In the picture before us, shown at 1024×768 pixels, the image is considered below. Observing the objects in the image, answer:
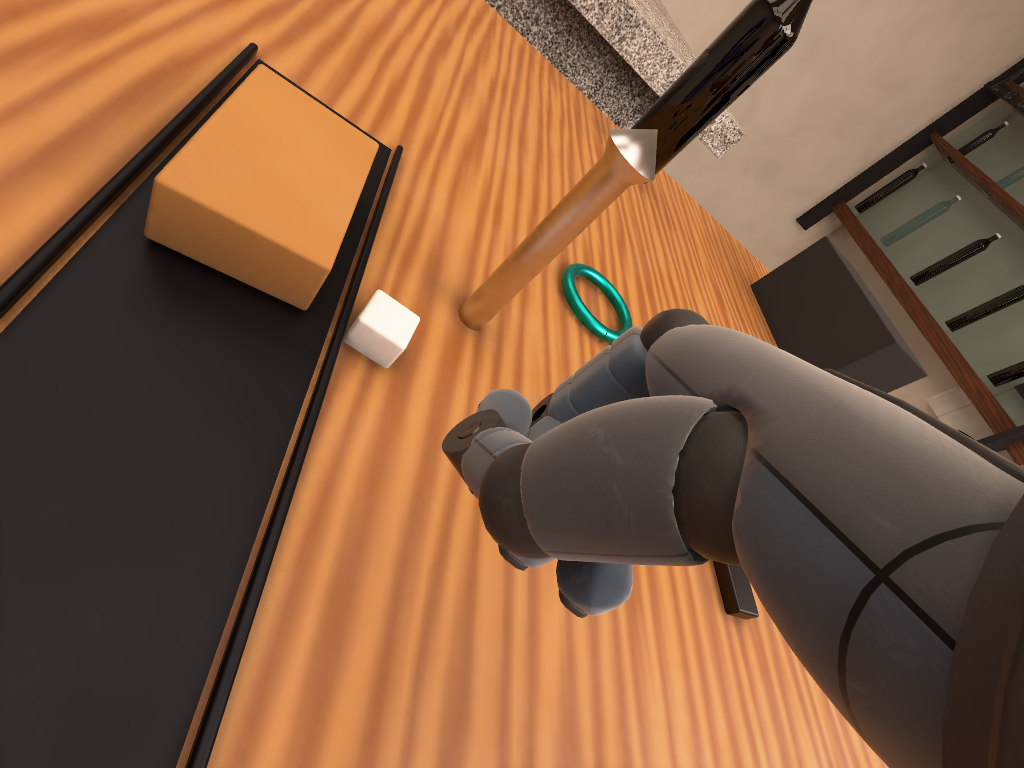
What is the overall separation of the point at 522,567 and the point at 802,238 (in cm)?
531.7

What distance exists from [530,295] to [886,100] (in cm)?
464.5

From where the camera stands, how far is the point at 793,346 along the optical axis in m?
0.78

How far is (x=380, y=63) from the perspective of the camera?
0.41 meters

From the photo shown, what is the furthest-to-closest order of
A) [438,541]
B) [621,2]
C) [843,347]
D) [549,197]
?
[621,2] → [843,347] → [549,197] → [438,541]

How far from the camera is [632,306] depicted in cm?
50.1

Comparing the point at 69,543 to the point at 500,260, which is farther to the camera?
the point at 500,260

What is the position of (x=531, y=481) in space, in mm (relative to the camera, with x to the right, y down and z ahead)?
(4, 18, 86)

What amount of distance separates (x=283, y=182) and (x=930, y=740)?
0.26 meters

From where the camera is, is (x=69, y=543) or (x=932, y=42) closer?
(x=69, y=543)

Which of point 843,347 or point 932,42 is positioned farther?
point 932,42

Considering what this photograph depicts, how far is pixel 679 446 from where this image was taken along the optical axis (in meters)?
0.07

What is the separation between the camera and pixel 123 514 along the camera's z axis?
155 millimetres

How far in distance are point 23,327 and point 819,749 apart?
492mm

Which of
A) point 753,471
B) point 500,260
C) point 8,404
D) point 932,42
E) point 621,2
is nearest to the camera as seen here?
point 753,471

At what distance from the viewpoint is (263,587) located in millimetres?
164

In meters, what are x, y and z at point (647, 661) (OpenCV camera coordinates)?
(0.076, 0.155, 0.267)

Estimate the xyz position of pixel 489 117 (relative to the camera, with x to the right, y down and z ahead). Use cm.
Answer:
(-2.4, -28.4, 50.9)

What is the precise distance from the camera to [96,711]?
130mm

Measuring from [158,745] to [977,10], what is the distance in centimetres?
499.7

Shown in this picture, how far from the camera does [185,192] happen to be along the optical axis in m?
0.19

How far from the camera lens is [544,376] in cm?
33.9

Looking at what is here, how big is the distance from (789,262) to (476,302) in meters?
0.78
